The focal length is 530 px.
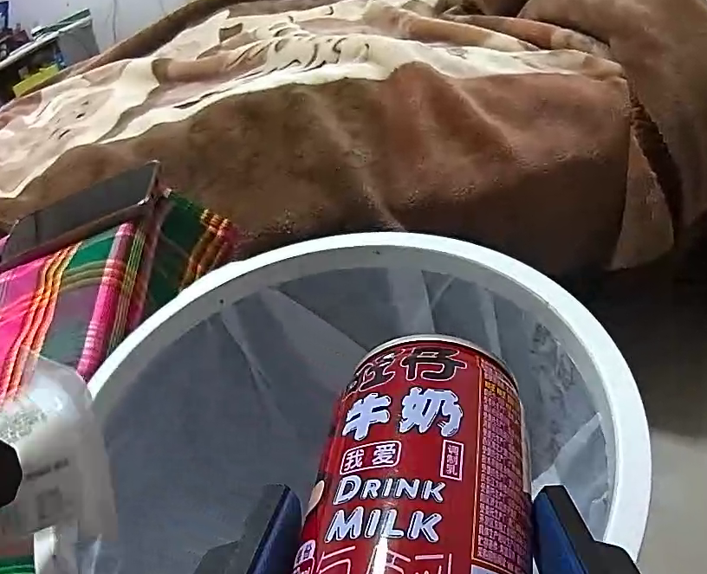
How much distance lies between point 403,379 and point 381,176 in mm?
473

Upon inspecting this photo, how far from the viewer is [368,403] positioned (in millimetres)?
113

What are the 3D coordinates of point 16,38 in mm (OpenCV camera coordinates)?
(-1624, -1247, 1983)

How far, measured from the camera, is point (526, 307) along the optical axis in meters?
0.219

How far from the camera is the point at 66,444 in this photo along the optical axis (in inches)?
5.04

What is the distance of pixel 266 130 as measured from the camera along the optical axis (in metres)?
0.589

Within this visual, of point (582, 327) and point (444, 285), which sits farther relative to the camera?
point (444, 285)

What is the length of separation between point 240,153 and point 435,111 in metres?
0.220

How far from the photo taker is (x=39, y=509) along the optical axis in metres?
0.118

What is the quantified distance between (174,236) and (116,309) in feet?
0.425

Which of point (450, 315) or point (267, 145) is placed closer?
point (450, 315)

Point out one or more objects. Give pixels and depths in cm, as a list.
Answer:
- upright red milk can [423,519]: 8.5 cm

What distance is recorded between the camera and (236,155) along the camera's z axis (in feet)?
1.913

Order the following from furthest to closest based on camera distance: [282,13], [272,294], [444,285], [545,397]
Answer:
[282,13] → [272,294] → [444,285] → [545,397]

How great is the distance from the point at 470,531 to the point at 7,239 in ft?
1.552

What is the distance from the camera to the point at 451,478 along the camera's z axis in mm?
93

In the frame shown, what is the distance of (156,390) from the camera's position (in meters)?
0.248

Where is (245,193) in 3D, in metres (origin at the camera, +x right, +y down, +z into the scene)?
(-0.118, -0.104, 0.572)
